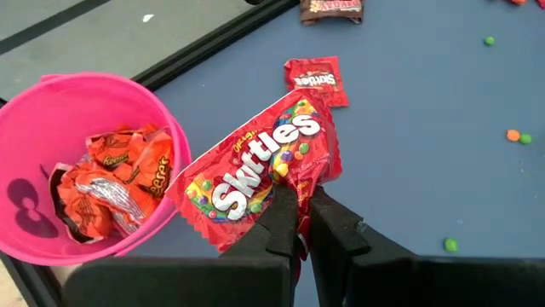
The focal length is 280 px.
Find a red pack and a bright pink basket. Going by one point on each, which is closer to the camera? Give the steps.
Red pack: at (281, 149), depth ≈ 10.6 cm
Bright pink basket: at (77, 106), depth ≈ 24.4 cm
Depths: 10.6 < 24.4
Closer to the camera: red pack
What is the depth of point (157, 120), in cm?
26.4
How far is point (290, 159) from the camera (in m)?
0.104
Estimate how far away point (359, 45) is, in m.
0.395
